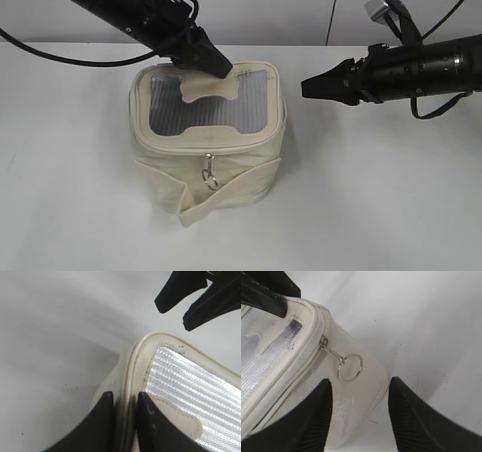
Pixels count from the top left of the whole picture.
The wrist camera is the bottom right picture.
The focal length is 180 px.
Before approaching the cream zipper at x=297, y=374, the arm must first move 44 mm left and 7 mm up.
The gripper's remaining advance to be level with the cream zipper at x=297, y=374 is 14 mm.
